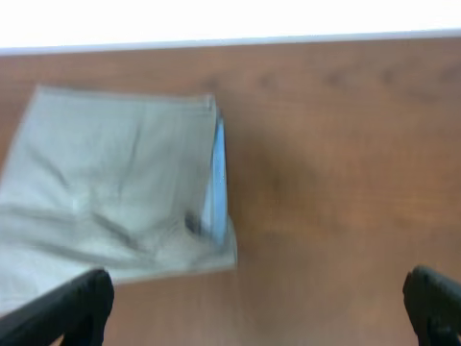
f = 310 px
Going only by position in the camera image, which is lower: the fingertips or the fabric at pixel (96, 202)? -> the fingertips
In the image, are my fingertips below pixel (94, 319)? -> no
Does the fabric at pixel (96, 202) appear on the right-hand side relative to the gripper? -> no
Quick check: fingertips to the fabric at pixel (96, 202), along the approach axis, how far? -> 25.5 centimetres
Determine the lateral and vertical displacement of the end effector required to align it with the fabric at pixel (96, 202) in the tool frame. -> 20.0 centimetres left / 12.7 centimetres down
